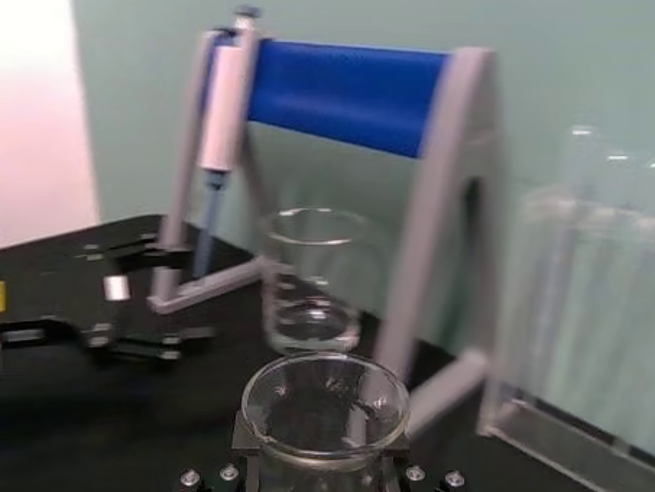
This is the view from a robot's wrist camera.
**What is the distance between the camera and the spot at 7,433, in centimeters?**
40.1 cm

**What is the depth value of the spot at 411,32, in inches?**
18.9 in

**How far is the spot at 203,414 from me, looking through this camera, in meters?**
0.433 m

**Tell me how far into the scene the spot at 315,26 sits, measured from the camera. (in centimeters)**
55.4 cm

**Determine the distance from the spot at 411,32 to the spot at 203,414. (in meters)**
0.353 m

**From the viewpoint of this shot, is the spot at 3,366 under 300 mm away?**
no

